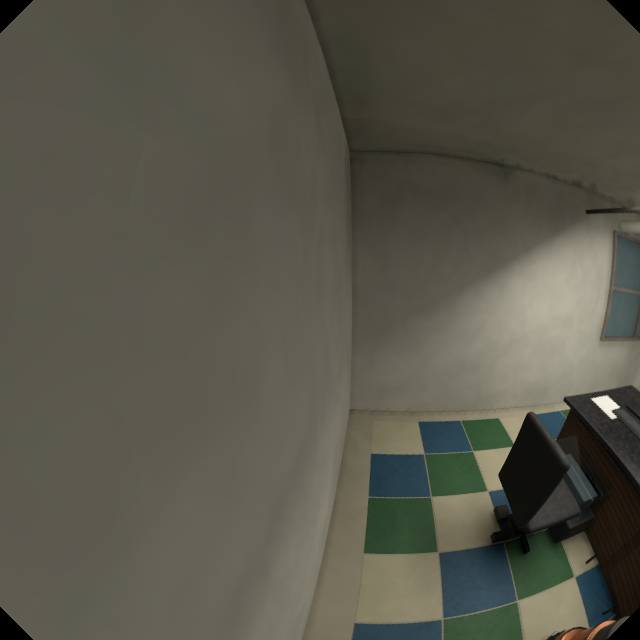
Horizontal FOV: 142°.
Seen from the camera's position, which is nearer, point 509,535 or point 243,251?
point 243,251

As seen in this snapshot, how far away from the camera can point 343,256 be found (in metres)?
1.801

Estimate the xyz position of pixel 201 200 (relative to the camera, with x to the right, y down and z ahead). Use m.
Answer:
(-0.130, -0.131, 0.243)

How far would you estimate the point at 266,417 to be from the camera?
45.6cm

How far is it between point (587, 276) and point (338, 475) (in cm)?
407.4

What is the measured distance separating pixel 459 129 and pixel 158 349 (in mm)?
2523

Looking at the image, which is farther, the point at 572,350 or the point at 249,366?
the point at 572,350

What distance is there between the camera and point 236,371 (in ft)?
1.135

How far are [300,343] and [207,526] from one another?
51.1 cm

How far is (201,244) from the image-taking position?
0.254 m

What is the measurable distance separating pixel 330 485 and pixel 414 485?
1.032m

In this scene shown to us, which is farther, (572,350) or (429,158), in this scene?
(572,350)

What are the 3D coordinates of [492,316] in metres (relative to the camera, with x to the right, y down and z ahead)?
(2.065, -0.042, 2.625)

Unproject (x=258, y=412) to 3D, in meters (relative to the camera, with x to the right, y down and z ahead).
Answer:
(-0.106, 0.160, 0.420)

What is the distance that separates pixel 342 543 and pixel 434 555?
2.434ft

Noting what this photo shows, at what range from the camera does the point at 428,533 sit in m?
1.471

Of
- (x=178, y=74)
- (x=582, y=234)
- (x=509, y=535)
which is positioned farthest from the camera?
(x=582, y=234)

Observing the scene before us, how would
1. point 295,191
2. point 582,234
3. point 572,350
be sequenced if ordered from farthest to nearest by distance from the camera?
1. point 572,350
2. point 582,234
3. point 295,191

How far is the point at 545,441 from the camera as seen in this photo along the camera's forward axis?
94.8cm

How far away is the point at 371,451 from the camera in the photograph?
2537 mm

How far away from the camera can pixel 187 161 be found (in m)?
0.207

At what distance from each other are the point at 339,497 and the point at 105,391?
243.0 centimetres

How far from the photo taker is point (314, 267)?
2.764 feet
